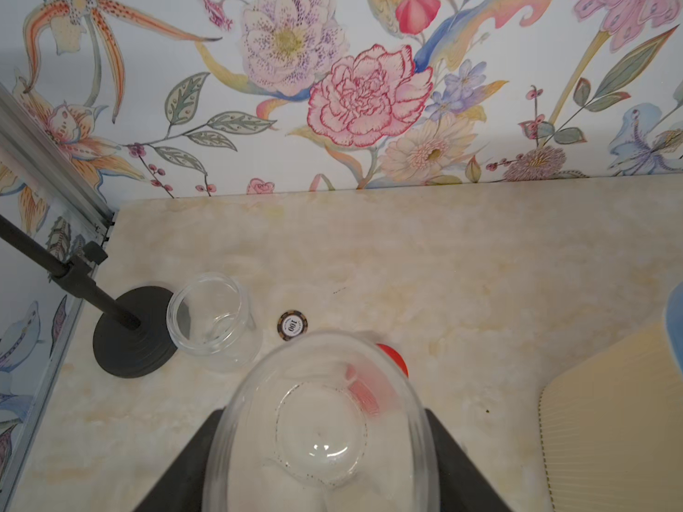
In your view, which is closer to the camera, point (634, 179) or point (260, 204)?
point (260, 204)

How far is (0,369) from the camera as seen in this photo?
0.353 m

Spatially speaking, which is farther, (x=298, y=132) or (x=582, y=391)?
(x=298, y=132)

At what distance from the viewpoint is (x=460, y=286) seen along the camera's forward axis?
17.45 inches

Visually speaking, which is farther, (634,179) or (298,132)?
(634,179)

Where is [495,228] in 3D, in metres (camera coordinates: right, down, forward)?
(0.235, -0.041, 0.494)

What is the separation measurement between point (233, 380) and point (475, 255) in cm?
36.9

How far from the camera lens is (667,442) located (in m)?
0.213

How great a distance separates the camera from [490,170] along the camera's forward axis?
520 mm

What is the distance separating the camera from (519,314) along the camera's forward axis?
0.426 metres

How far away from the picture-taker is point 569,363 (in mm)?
396

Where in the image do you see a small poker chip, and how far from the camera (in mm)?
(292, 325), 405 mm

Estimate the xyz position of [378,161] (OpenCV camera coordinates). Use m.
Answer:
(0.054, -0.137, 0.482)

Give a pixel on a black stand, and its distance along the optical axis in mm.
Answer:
(133,340), 368 mm

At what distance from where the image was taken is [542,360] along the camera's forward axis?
0.397 metres

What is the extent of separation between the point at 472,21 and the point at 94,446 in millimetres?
598

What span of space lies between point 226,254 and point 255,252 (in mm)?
44

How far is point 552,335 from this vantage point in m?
0.413

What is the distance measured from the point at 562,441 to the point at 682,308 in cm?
18.0

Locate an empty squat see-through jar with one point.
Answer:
(318, 414)
